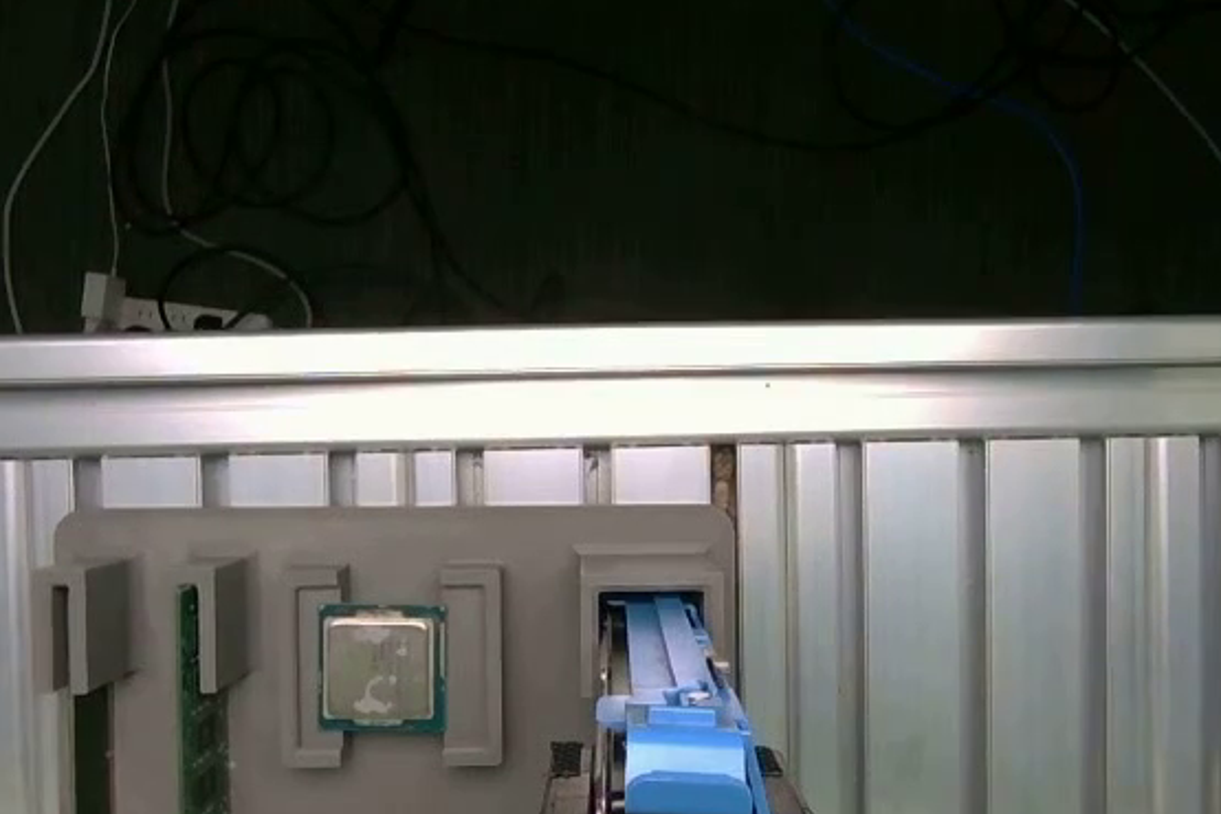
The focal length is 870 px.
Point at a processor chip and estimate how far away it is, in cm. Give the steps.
Location: (383, 652)
Edges: (322, 668), (443, 668)
Apparent size = 443 - 322 = 121 px
Real size ~ 3.5 cm
Depth = focal length * real size / apparent size = 870 * 3.5 / 121 = 25.2 cm
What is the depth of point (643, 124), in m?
1.101
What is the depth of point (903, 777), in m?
0.280
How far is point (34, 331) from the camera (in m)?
1.089
